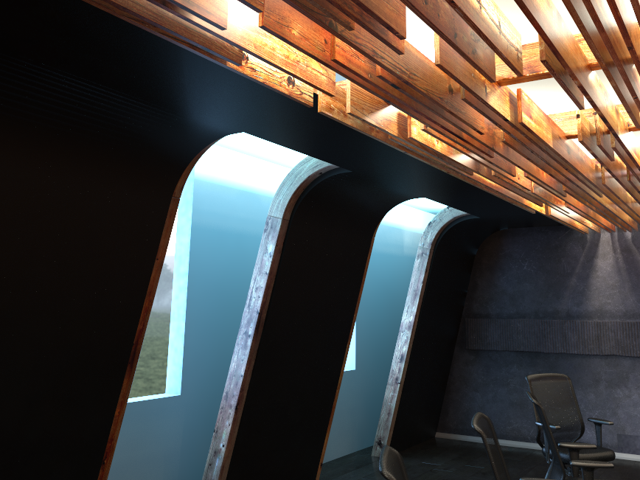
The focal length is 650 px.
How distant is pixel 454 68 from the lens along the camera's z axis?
2903mm

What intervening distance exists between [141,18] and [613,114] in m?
2.80

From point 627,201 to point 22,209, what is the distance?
5533 millimetres

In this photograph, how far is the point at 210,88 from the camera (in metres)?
3.51

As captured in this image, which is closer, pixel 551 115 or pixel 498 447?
pixel 498 447

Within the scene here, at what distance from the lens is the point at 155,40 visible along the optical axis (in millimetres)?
2876

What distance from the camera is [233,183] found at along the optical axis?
23.4ft

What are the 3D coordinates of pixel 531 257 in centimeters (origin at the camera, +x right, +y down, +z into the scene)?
(311, 26, 949)

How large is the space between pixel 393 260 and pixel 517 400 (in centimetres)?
268

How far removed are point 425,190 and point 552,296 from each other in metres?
3.83

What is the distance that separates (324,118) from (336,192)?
216 centimetres

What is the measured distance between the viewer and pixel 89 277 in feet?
14.1

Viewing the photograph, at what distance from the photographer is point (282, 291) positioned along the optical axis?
605cm

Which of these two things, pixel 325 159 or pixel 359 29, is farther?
pixel 325 159

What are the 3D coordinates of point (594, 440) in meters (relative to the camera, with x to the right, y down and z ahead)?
(3.65, 2.64, 8.88)

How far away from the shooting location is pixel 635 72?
3167 millimetres

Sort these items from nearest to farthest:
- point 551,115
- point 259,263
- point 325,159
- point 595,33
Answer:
point 595,33 → point 551,115 → point 325,159 → point 259,263

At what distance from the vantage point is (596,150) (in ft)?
14.4

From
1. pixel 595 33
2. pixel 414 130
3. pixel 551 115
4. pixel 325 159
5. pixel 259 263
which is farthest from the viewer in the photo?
pixel 259 263

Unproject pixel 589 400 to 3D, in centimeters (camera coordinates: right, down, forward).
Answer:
(363, 215, 894)

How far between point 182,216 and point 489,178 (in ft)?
10.3

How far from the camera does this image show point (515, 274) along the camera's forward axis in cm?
961

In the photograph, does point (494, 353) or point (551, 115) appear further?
point (494, 353)
